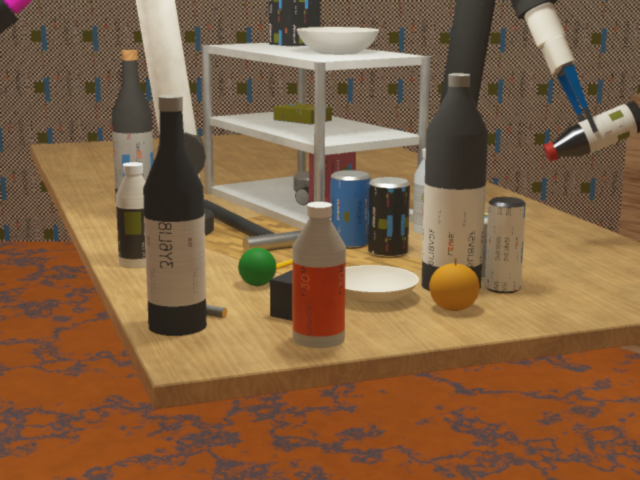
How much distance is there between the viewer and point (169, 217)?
50.61 inches

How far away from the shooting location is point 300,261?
1268 millimetres

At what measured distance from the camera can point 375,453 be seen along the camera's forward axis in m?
2.656

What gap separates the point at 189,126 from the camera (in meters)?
1.770

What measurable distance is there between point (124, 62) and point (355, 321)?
823 millimetres

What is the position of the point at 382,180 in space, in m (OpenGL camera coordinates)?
(0.101, 0.096, -1.679)

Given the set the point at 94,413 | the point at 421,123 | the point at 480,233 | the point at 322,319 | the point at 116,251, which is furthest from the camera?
the point at 94,413

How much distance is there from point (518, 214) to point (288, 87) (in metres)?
3.115

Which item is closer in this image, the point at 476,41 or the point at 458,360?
the point at 458,360

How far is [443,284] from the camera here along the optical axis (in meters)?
1.401

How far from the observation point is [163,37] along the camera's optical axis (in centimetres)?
171.9

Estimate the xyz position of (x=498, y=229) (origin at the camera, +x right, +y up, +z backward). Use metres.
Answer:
(0.255, 0.015, -1.480)

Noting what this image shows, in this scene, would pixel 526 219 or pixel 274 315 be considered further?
pixel 526 219

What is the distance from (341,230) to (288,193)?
14.84 inches

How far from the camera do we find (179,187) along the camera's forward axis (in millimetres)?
1281

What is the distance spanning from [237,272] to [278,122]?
1.721ft

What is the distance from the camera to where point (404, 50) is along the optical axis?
446.5 centimetres
